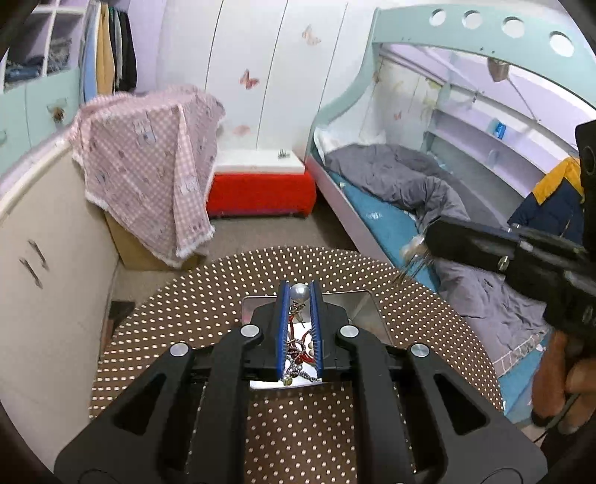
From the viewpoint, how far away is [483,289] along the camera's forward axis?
60.5cm

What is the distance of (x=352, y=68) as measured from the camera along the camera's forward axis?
1.310 metres

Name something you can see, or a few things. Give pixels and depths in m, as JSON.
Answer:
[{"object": "pink-checked covered box", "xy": [149, 179], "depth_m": 0.730}, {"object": "brown polka-dot cloth", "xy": [298, 428], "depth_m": 0.169}, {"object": "metal jewelry box", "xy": [363, 302], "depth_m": 0.252}, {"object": "pearl earring", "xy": [299, 292], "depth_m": 0.122}, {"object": "red bench", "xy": [261, 194], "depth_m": 1.400}, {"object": "bed", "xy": [391, 209], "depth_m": 1.137}]

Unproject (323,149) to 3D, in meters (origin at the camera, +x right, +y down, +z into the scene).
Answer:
(0.163, -0.539, 1.454)

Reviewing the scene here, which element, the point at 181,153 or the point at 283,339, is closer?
the point at 283,339

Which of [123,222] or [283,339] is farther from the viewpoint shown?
[123,222]

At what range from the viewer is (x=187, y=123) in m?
0.696

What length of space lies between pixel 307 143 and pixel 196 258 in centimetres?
111.7

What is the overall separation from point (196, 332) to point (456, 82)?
94.51 inches

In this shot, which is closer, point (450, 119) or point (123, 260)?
point (123, 260)

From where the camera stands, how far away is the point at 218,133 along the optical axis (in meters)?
1.385

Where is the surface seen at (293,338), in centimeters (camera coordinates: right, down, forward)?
(-0.6, 12.6, 25.0)

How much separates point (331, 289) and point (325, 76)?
4.995ft

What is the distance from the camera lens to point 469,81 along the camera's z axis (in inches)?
43.37

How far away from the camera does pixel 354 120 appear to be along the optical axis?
1.582 m

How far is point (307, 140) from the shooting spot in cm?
161.3

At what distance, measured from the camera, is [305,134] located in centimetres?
158.1

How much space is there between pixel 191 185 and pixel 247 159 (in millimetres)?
672
